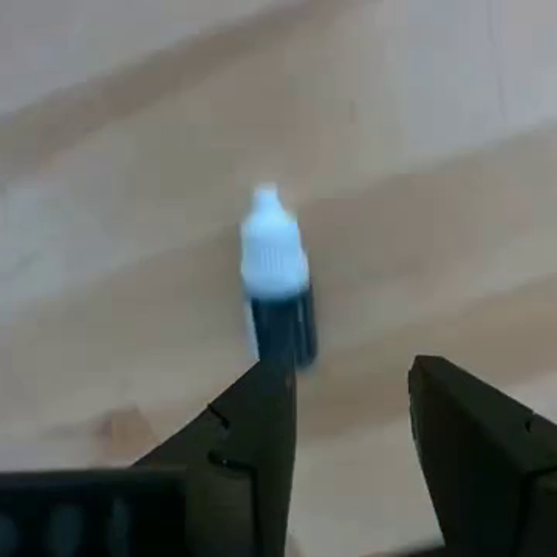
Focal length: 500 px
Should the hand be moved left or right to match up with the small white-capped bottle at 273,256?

Left

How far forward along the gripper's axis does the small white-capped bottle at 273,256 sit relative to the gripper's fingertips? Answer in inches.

0.9 in

